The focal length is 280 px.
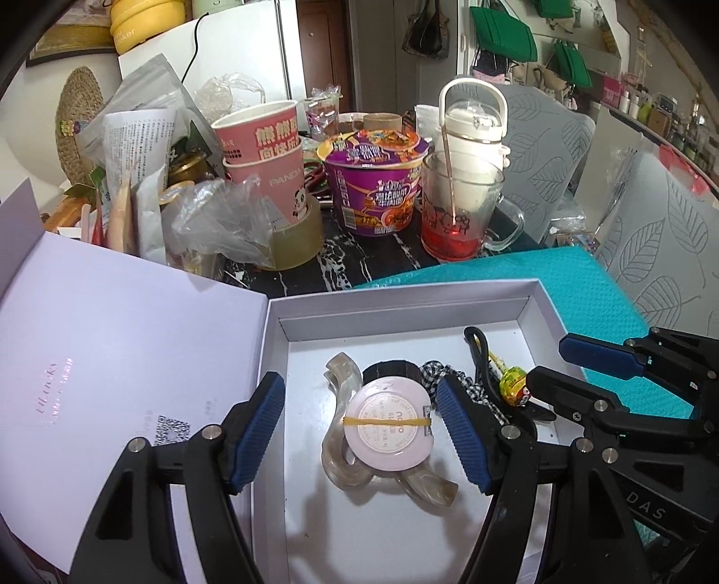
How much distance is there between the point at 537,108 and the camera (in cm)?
41.0

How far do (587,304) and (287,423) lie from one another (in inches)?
12.89

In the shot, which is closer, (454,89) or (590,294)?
(590,294)

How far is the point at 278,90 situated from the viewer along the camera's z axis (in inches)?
22.09

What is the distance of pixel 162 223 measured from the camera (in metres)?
0.174

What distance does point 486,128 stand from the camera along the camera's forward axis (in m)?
0.254

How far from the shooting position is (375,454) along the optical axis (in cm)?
13.2

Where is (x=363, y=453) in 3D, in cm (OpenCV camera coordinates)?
(0.3, 8.0, 13.2)

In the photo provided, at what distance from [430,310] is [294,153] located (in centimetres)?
18.9

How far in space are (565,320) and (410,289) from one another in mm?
183

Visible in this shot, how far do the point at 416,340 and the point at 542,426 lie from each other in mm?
132

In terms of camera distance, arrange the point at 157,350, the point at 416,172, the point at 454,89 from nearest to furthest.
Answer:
the point at 157,350 → the point at 416,172 → the point at 454,89

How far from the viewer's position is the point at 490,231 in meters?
0.342

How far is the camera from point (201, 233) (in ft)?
0.518

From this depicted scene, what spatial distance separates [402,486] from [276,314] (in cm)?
15.3

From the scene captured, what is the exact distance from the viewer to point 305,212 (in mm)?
292

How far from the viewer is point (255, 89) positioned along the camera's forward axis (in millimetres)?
373

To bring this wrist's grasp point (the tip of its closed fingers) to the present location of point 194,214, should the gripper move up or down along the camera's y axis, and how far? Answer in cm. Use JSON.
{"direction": "up", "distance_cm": 9.2}

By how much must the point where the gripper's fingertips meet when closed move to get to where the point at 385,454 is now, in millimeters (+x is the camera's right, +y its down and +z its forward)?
(15, 46, 1)

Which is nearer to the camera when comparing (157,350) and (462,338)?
(157,350)

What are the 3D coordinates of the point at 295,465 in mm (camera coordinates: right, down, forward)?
(-44, 114, 167)

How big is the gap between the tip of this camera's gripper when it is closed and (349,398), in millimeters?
42

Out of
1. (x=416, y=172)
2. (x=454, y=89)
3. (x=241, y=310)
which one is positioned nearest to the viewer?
(x=241, y=310)

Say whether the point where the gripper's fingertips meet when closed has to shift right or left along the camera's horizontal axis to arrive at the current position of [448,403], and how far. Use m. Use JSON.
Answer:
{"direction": "right", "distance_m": 0.036}

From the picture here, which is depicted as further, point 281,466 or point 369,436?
point 281,466

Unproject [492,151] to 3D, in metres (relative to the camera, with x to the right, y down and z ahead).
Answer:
(0.168, -0.190, 0.276)

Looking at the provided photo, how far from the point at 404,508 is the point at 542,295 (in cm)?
19.1
